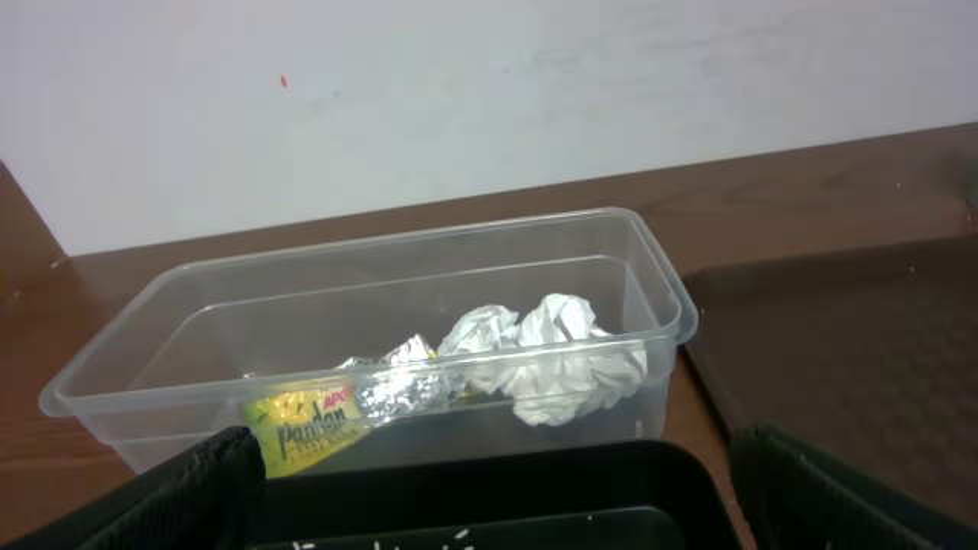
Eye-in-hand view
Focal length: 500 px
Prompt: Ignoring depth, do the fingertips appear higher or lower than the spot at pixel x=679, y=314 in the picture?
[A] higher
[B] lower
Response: [B]

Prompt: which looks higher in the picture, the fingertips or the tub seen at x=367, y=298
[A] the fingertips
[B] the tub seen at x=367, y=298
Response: [B]

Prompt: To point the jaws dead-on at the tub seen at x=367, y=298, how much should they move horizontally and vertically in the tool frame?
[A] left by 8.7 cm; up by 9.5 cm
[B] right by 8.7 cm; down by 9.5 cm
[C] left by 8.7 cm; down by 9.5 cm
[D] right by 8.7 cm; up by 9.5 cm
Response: [C]

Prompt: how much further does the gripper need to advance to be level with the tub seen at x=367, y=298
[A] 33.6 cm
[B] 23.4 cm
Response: [B]

